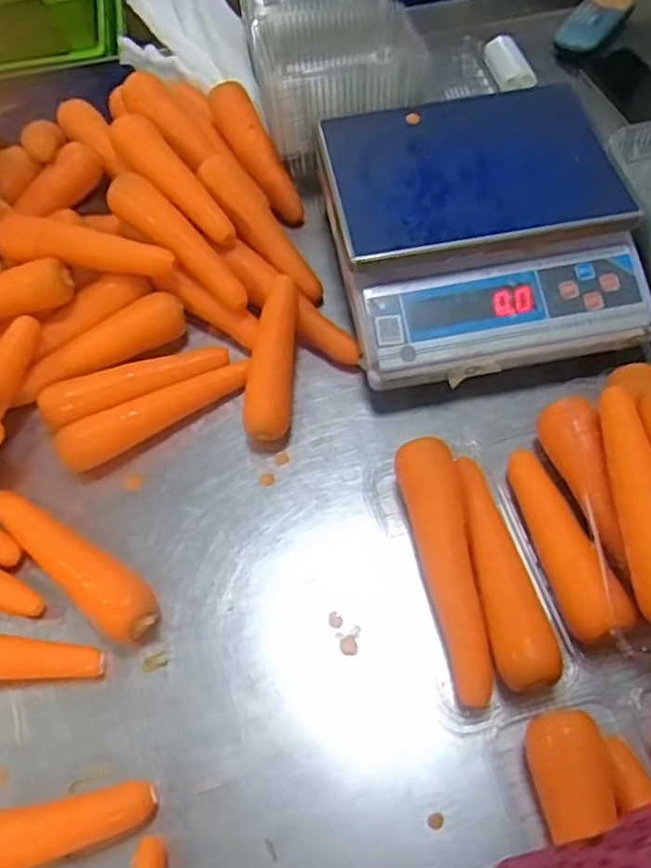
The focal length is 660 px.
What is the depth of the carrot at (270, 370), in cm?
64.4
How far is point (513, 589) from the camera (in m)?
0.514
